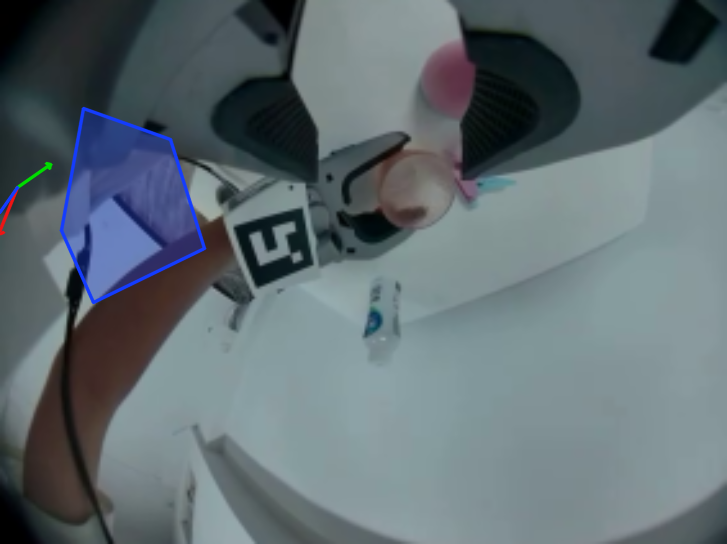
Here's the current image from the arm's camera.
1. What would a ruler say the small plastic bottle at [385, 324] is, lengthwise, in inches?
around 6.9 inches
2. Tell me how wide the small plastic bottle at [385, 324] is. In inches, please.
around 2.5 inches
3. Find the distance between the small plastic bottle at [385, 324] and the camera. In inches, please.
around 13.4 inches
